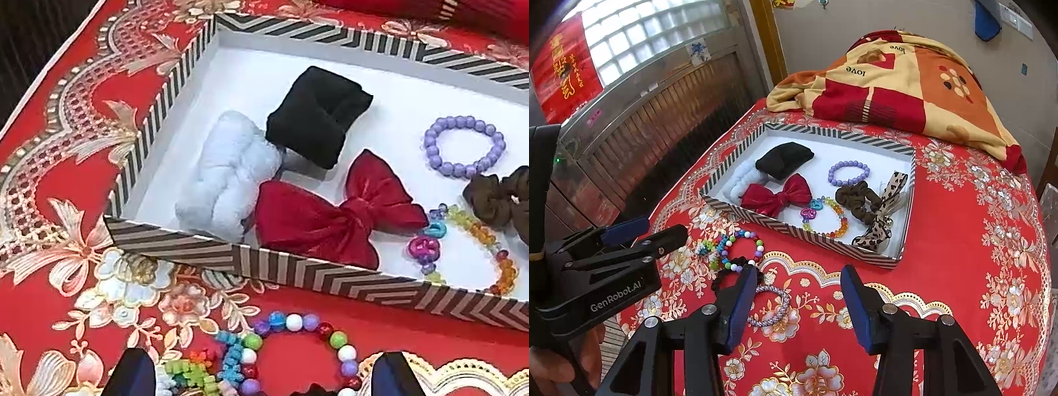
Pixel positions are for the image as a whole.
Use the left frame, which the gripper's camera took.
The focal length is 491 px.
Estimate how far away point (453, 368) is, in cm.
25.6
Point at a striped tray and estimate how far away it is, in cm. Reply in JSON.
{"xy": [347, 277], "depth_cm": 25.4}
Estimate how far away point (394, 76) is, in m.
0.389
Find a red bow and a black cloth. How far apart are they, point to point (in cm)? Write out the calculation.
Red bow: at (332, 216), depth ≈ 28.5 cm
Black cloth: at (320, 113), depth ≈ 29.9 cm
Offset in the image plane ≈ 6.6 cm
Depth offset = 29.9 - 28.5 = 1.4 cm
Total distance = sqrt(offset in the image plane^2 + depth offset^2) = sqrt(6.6^2 + 1.4^2) = 6.7 cm
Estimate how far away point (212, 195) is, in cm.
27.6
